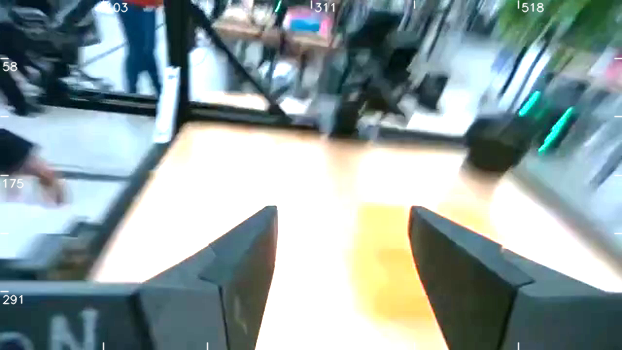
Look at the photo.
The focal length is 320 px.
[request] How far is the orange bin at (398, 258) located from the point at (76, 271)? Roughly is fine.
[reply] 38 cm
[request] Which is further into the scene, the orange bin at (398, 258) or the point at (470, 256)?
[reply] the orange bin at (398, 258)
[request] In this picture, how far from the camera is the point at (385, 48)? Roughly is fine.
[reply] 53 cm
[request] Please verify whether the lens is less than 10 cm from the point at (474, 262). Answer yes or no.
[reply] yes
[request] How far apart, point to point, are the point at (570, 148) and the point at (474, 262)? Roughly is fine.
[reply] 349 cm
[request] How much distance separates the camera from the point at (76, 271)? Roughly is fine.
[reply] 32 cm
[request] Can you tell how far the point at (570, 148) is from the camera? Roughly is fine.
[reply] 273 cm
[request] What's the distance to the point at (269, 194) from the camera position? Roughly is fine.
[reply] 51 cm
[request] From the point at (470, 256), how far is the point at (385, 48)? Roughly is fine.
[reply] 52 cm
